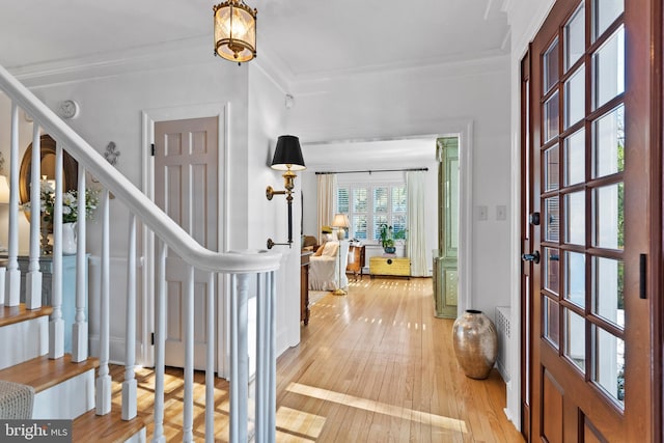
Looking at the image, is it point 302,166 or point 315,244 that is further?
point 315,244

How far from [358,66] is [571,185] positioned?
217 cm

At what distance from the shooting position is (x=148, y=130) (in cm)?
276

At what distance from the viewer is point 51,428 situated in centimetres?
107

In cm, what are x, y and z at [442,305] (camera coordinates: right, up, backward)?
(134, -102, -424)

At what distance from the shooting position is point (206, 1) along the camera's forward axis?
2137 mm

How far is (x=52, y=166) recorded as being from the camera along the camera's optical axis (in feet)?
9.97

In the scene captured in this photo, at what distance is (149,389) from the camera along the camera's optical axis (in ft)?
7.87

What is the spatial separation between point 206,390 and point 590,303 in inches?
51.0

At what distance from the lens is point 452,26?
2430 mm

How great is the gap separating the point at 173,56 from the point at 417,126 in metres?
2.03

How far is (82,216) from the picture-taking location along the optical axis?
1.25 meters

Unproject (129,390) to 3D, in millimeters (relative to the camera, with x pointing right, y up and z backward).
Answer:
(-692, -577, -1189)

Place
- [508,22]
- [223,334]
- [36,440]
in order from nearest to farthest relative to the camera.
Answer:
[36,440]
[508,22]
[223,334]

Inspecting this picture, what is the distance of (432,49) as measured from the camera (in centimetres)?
274

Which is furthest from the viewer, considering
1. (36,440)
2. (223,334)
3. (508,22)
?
(223,334)

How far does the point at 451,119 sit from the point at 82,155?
8.52 feet

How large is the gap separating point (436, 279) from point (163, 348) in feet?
12.1

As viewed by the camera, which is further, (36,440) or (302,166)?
(302,166)

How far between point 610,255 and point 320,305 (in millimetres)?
4091

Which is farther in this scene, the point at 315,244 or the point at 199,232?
the point at 315,244

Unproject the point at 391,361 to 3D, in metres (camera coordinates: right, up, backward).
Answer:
(0.49, -1.16, -2.88)

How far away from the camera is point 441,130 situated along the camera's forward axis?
115 inches
